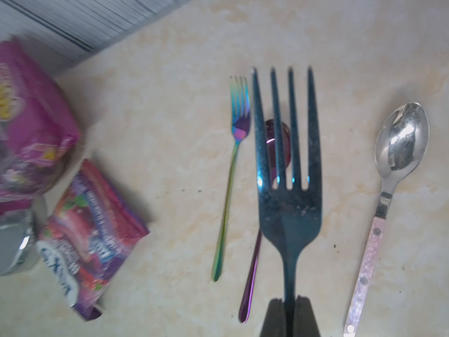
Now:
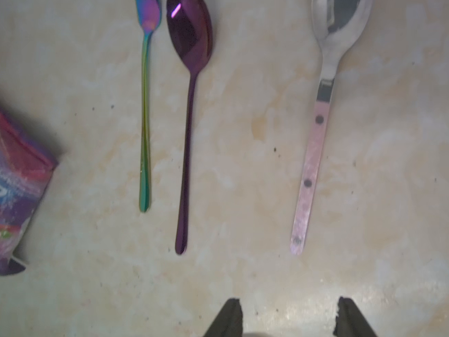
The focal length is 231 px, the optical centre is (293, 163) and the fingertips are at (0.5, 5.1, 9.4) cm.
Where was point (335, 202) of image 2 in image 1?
[385, 298]
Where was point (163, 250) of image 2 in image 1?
[227, 316]
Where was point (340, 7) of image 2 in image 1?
[400, 157]
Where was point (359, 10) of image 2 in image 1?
[415, 159]
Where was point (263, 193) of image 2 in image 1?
[322, 281]
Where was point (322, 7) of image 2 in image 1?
[386, 156]
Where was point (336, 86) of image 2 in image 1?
[391, 205]
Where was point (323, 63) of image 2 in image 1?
[382, 186]
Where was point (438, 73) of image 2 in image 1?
out of view
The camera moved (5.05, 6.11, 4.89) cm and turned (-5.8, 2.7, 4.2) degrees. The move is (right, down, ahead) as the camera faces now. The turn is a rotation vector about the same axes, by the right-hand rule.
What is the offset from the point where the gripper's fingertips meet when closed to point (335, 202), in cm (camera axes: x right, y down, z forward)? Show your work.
In image 1: (385, 298)
Lens distortion: small, but non-square pixels can throw off triangulation
Depth by eye ≈ 18.6 cm
Right of the camera ≈ 3.4 cm
Down from the camera ≈ 2.9 cm
Offset = (right, down, depth) - fingertips = (3.4, 2.9, 18.6) - (0.5, 5.1, 9.4) = (2.9, -2.2, 9.2) cm
Between the fingers? no
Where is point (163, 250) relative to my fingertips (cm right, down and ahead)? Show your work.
In image 1: (227, 316)
Lens distortion: small
Corrected for the turn = (227, 316) rotated by (5.8, -2.7, -4.2) degrees = (229, 291)
Disparity in x = 229 - 163 = 66 px
Pixels from centre = 229 - 293 = -64 px
Depth = (focal length * move right - pixels from centre * move ahead) / disparity = (231 * 5.05 - (-64) * 4.89) / 66 = (1166.55 - (-312.96)) / 66 = 1479.51 / 66 = 22.4 cm
Right of the camera ≈ -12.6 cm
Down from the camera ≈ 7.8 cm
Offset = (right, down, depth) - fingertips = (-12.6, 7.8, 22.4) - (0.5, 5.1, 9.4) = (-13.1, 2.7, 13.0) cm
Between the fingers? no
